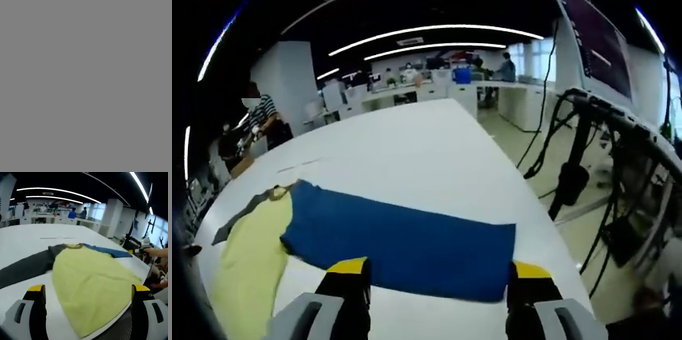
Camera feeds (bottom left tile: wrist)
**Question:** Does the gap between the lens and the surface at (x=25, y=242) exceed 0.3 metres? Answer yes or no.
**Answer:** Yes

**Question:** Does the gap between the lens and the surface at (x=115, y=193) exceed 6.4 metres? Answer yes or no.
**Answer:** No

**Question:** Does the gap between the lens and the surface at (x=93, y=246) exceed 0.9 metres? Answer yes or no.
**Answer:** No

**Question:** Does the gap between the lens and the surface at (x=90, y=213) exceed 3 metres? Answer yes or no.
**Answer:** Yes

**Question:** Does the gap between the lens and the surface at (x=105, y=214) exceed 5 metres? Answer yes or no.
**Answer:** No

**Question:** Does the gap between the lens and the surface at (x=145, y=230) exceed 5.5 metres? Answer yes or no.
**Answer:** No

